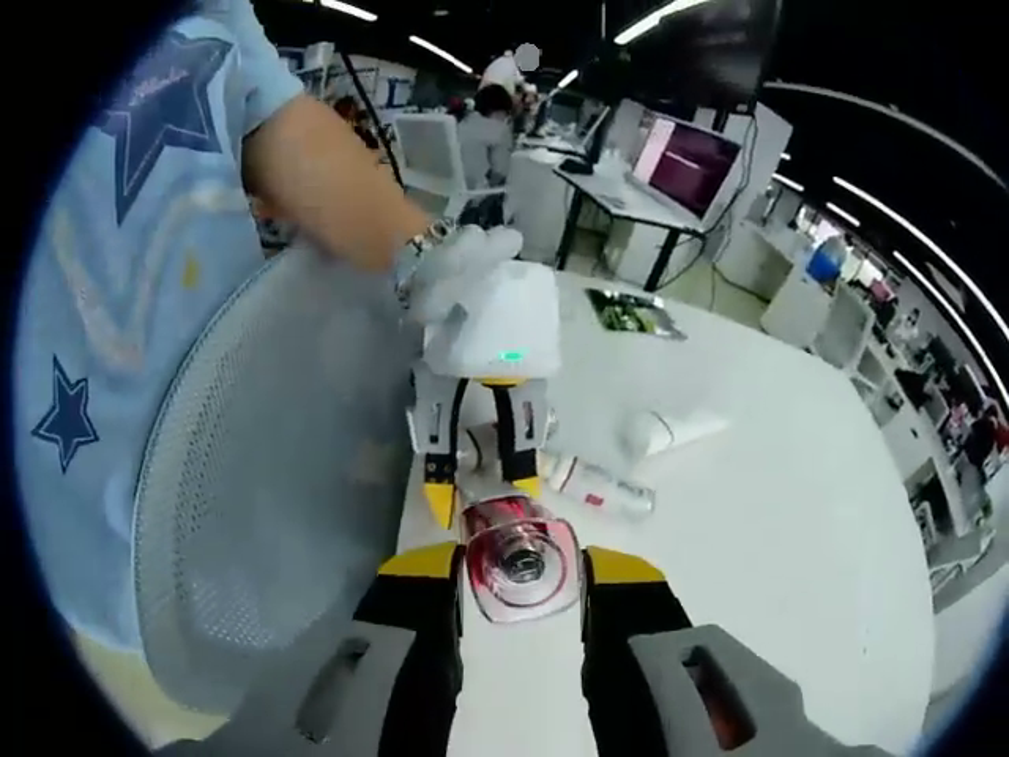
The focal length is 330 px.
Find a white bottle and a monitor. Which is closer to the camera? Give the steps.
White bottle: at (584, 481), depth ≈ 26.7 cm
Monitor: at (685, 161), depth ≈ 59.4 cm
Compare the depths: 26.7 < 59.4
Closer: white bottle
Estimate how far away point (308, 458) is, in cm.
22.1
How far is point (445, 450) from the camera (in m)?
0.214
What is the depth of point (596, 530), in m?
0.267
